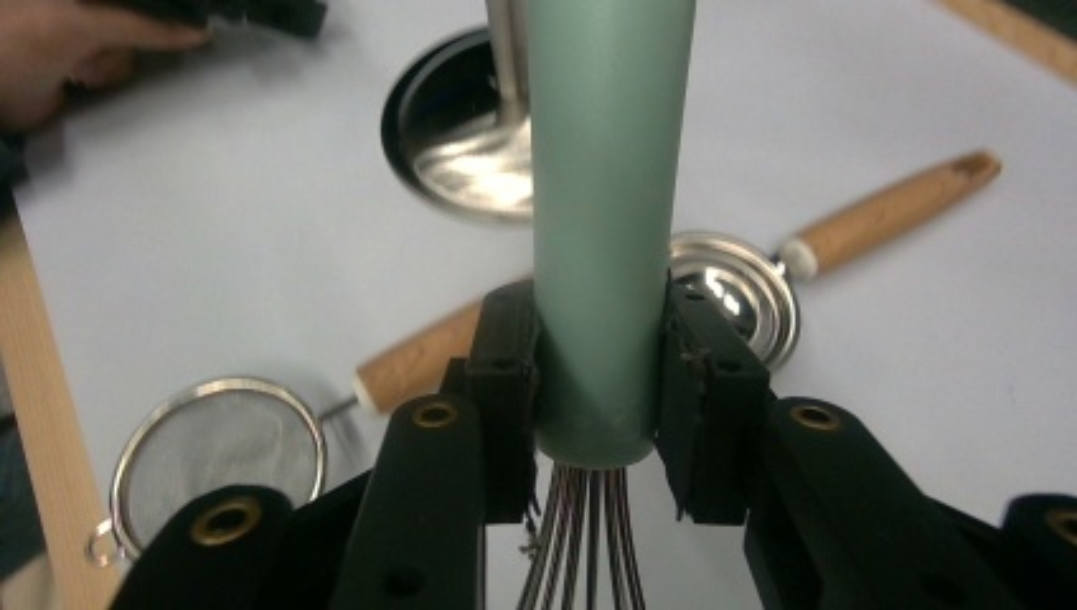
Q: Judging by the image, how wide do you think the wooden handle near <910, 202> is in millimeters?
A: 20 mm
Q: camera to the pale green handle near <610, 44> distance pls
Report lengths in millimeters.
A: 74 mm
